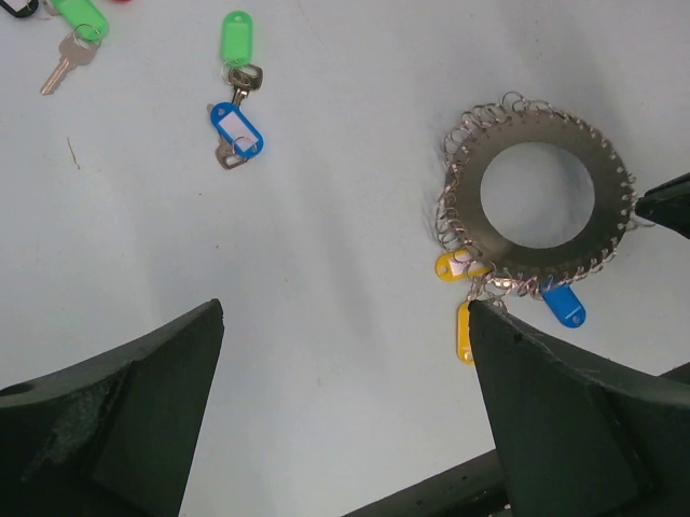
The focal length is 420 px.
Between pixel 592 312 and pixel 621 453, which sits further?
pixel 592 312

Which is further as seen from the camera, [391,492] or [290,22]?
[290,22]

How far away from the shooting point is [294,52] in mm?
331

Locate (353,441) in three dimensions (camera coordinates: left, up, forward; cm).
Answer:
(-0.3, -13.1, 30.8)

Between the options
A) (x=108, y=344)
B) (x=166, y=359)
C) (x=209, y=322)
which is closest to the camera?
(x=166, y=359)

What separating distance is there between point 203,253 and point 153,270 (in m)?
0.037

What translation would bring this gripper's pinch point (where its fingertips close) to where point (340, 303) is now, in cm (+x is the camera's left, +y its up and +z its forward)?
(0.5, -1.3, 16.6)

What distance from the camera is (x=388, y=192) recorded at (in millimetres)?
328

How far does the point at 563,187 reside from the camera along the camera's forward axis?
34.6cm

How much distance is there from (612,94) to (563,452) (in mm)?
379

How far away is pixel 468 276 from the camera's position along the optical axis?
0.328 metres

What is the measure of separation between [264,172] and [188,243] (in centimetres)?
7.7

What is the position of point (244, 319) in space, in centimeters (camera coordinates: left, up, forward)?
(7.6, -4.2, 30.6)

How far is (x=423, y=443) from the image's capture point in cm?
31.4

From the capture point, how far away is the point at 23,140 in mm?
301

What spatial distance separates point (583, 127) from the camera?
34.6 centimetres

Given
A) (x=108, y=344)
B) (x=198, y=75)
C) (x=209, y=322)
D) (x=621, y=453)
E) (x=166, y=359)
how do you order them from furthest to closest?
(x=198, y=75), (x=108, y=344), (x=209, y=322), (x=166, y=359), (x=621, y=453)

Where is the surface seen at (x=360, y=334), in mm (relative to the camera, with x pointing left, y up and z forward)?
(-9, -54, 315)

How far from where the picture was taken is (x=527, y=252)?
0.335 m

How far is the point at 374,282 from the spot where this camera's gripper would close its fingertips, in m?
0.172

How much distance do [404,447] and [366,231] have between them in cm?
16.5

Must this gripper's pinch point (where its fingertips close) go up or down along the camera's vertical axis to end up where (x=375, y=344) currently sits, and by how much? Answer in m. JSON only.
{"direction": "down", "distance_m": 0.044}

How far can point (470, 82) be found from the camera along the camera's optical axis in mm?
346

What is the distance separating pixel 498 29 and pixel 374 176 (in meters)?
0.170

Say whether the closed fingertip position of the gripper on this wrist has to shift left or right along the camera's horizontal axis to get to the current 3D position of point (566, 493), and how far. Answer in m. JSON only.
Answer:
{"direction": "right", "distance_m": 0.046}

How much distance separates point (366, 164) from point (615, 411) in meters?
0.280
